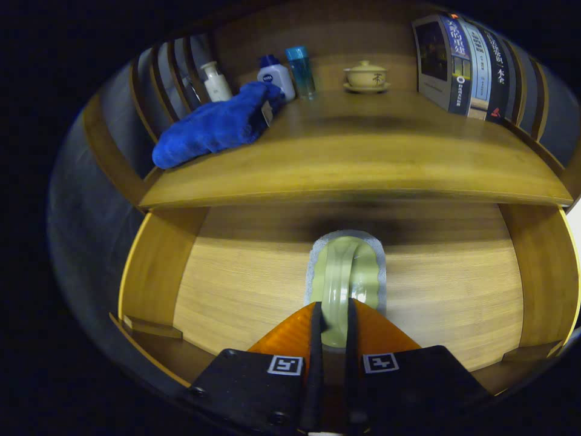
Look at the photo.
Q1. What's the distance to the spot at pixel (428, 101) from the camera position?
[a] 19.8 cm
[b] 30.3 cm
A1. a

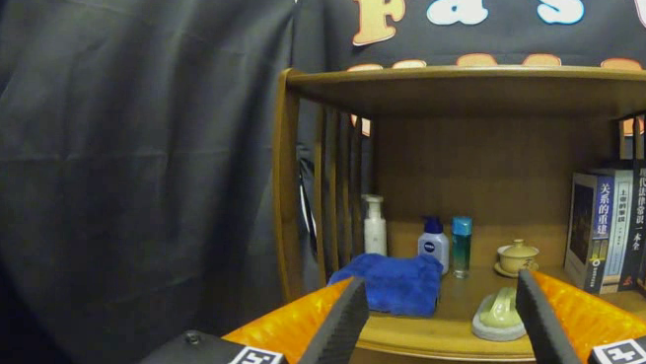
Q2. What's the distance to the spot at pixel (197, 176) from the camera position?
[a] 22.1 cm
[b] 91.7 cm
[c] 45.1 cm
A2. b

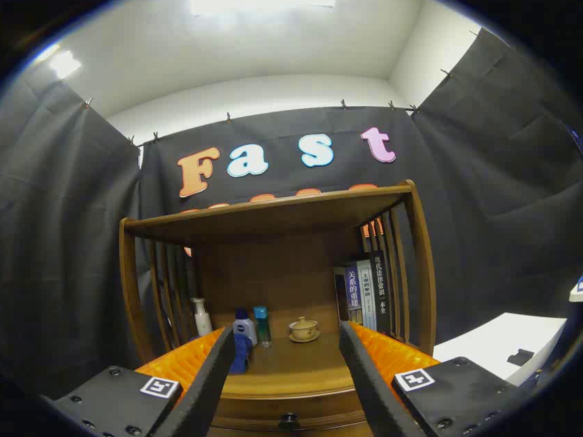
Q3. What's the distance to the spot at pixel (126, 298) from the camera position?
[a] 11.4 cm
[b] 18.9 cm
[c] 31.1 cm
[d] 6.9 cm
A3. c

